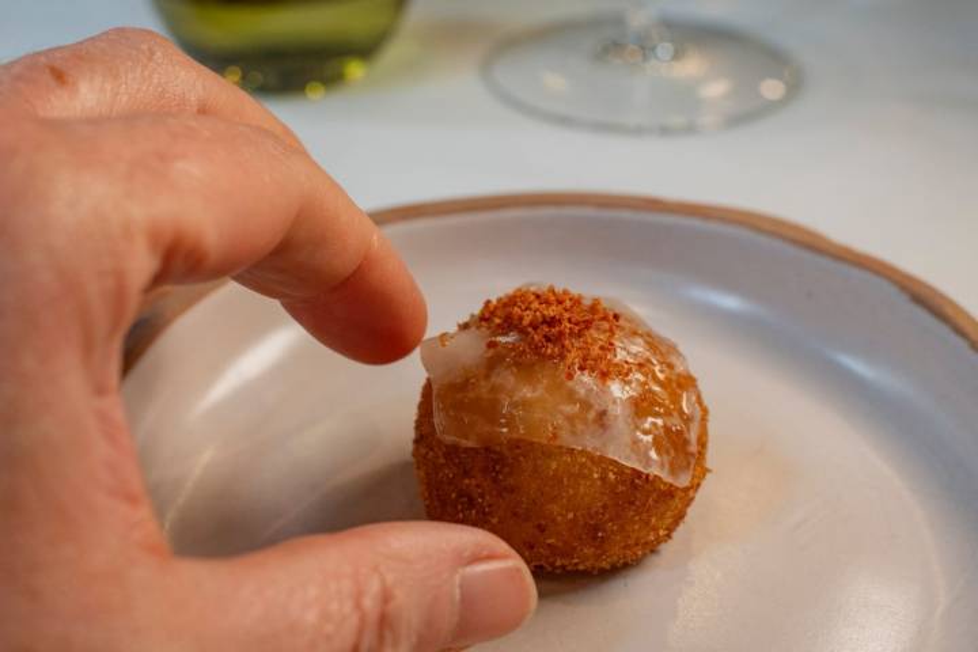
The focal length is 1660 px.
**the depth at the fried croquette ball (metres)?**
0.222 m

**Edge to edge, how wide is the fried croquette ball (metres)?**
0.041 m

